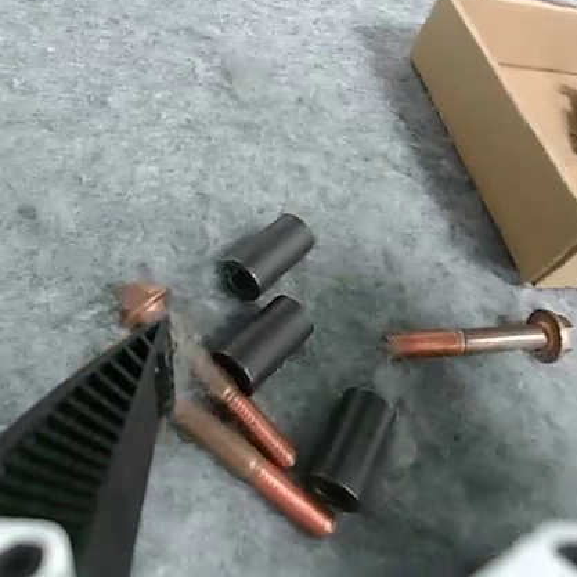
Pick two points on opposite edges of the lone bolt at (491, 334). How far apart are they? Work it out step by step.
Actual size ≈ 6.2 cm
Edge pixels: (392, 332), (569, 337)
Size in pixels = √((569 - 392)² + (337 - 332)²) = 177 px
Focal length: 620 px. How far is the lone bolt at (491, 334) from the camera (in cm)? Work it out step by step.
Depth = focal length × actual size / size in pixels = 620 × 6.2 / 177 = 21.7 cm
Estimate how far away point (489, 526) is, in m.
0.18
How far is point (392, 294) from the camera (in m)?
0.22
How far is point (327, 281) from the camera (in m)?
0.22
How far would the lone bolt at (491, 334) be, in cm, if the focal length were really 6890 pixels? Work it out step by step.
Depth = focal length × actual size / size in pixels = 6890 × 6.2 / 177 = 241.3 cm
